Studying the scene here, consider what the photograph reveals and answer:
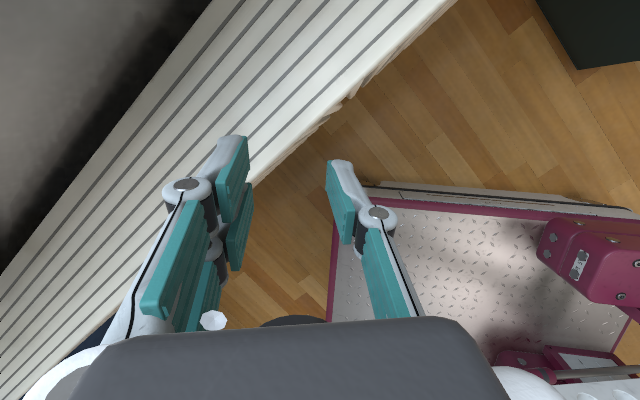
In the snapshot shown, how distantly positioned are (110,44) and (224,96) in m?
0.09

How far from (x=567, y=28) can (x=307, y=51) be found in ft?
2.84

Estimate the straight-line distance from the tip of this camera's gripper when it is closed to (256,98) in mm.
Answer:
86

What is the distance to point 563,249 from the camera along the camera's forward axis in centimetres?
58.2

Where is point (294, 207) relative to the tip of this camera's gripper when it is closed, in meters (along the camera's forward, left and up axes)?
(0.819, 0.075, -0.030)

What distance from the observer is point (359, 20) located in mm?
161

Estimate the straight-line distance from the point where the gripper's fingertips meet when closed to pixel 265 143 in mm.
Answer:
73

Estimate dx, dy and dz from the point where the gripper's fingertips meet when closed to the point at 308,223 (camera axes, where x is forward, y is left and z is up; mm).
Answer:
(834, 26, -88)

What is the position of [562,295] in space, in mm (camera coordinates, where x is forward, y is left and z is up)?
(697, -624, -246)

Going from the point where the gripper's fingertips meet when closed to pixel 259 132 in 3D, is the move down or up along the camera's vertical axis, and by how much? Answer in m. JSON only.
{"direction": "up", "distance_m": 0.043}

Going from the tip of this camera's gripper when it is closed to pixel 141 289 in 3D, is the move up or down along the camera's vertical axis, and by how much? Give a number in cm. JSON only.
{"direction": "down", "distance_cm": 2.2}

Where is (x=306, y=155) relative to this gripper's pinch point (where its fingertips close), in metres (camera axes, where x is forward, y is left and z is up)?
(0.755, 0.029, 0.142)

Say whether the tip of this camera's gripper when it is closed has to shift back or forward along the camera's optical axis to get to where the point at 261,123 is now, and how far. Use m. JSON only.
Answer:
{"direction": "forward", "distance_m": 0.054}

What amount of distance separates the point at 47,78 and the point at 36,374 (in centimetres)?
33.4

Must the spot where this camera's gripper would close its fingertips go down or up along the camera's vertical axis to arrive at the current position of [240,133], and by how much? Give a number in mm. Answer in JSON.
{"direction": "up", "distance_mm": 43}

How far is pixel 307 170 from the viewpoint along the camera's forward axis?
35.55 inches

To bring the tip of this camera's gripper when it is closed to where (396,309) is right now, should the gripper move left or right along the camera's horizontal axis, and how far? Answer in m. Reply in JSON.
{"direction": "right", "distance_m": 0.034}

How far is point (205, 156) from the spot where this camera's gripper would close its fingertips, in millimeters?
99

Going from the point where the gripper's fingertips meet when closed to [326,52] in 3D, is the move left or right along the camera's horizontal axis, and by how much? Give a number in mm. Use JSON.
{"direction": "right", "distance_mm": 19}

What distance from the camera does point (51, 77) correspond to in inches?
6.79
